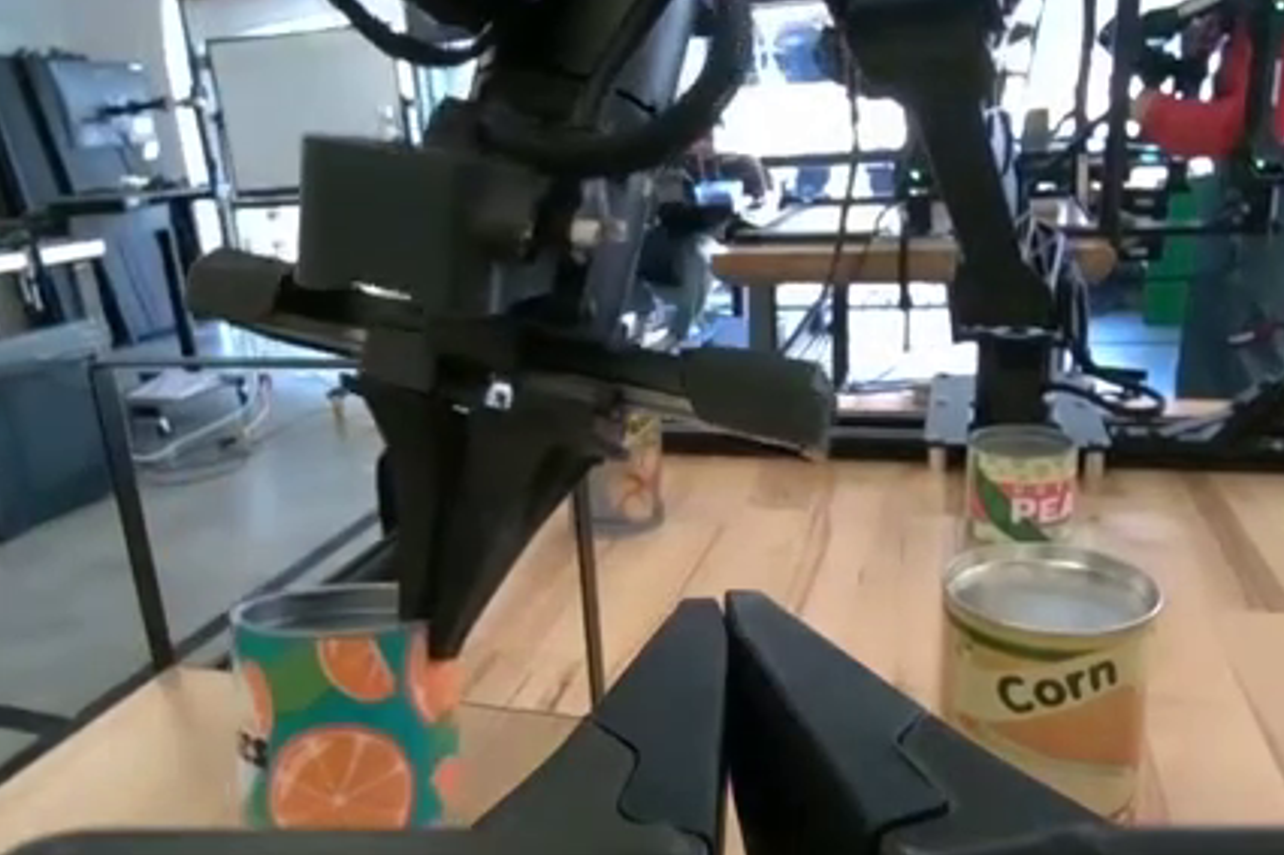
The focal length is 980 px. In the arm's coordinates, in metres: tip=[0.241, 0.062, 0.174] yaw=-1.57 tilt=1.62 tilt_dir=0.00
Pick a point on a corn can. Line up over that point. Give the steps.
Corn can: pixel (1052, 666)
Where the gripper would land: below the picture
Gap right in the picture ≈ 0.114 m
Gap up in the picture ≈ 0.169 m
Picture right, in the arm's axes = (cos(yaw), sin(yaw)) = (cos(-1.57), sin(-1.57)) = (0.001, -1.000)
Picture up, in the arm's axes = (-sin(yaw), cos(yaw)) = (1.000, 0.001)
Move = gap right × picture right + gap up × picture up = 0.114 × (0.001, -1.000) + 0.169 × (1.000, 0.001) = (0.169, -0.114) m
New position = tip + move = (0.241, 0.062) + (0.169, -0.114) = (0.410, -0.052) m
Length of the move = √(0.169² + (-0.114)²) = 0.204 m
Lined up before the move (within 0.02 m)? 0.204 ≥ 0.02, so no
